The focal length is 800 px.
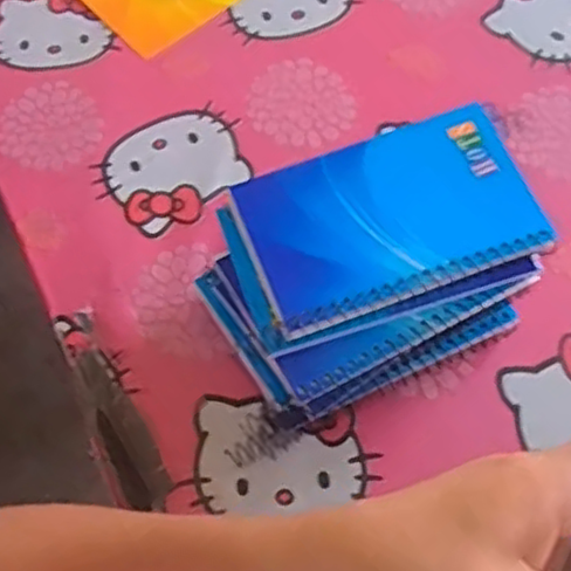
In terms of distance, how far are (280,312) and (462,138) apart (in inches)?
4.88

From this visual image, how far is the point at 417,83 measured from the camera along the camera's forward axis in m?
0.482

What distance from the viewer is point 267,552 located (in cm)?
25.9

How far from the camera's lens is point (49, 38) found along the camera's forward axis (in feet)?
1.670

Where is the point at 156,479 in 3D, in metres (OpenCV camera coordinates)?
(-0.061, 0.091, 0.375)

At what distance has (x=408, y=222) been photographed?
0.370 m

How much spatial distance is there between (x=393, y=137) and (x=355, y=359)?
4.39 inches

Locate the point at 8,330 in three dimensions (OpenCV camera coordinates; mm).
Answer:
(-479, 78, 1370)

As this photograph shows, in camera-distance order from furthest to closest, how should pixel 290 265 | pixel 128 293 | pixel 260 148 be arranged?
pixel 260 148 → pixel 128 293 → pixel 290 265

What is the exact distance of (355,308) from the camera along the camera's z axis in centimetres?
35.6

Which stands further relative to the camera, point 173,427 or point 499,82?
point 499,82

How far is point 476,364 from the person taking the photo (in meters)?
0.400

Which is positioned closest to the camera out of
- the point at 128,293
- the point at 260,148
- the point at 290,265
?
the point at 290,265

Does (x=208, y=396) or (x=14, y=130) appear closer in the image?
(x=208, y=396)

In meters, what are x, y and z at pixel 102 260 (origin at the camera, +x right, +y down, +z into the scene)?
(-0.099, -0.014, 0.431)

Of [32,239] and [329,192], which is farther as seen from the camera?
[32,239]

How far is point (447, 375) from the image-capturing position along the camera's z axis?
1.310 feet

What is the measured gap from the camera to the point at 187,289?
42.4 centimetres

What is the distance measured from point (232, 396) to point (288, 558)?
0.485ft

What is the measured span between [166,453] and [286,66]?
0.251 metres

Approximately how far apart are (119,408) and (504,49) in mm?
316

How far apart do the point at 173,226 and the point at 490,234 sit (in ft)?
0.570

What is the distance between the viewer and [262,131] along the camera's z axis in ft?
1.549
